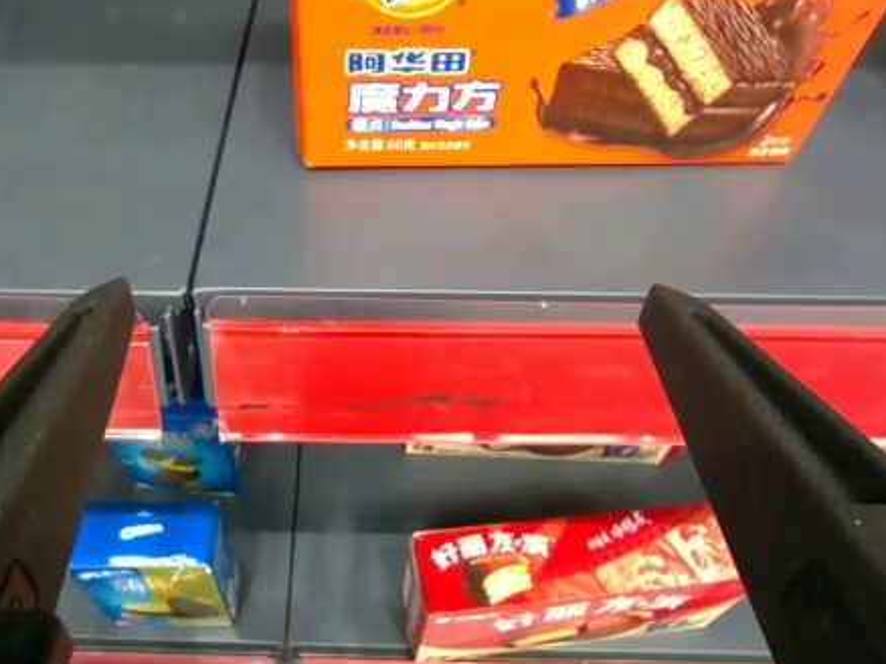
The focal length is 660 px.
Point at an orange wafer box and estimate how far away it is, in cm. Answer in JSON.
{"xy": [480, 61], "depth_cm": 20.8}
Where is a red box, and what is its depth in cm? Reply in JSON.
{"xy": [520, 586], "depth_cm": 42.4}
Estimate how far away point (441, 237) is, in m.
0.215
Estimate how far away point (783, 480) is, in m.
0.083
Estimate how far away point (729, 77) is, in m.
0.213
